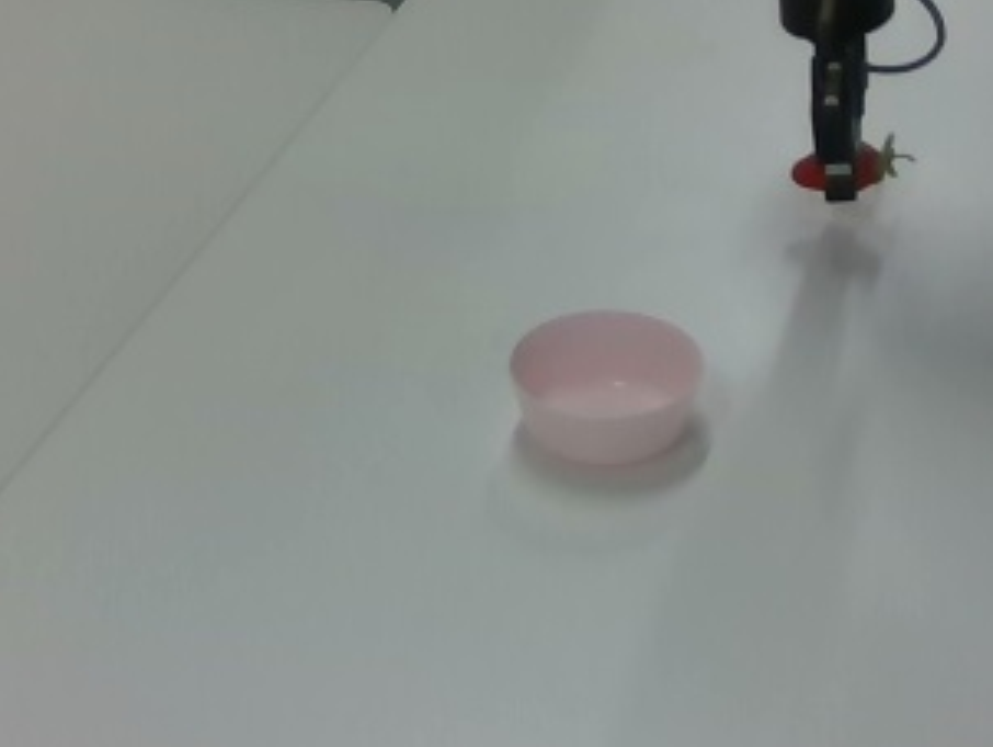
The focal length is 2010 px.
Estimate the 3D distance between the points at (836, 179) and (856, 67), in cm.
7.9
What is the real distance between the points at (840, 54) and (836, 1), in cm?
3.7
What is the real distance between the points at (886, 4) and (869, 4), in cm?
1.7
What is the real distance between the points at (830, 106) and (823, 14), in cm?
5.9
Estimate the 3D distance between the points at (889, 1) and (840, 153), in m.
0.102
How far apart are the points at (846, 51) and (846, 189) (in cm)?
10.5
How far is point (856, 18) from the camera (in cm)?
129.3
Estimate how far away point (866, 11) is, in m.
1.292
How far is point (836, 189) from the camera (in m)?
1.373
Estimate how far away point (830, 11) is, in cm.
129.0
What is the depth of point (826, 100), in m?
1.302
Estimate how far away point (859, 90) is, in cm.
133.5
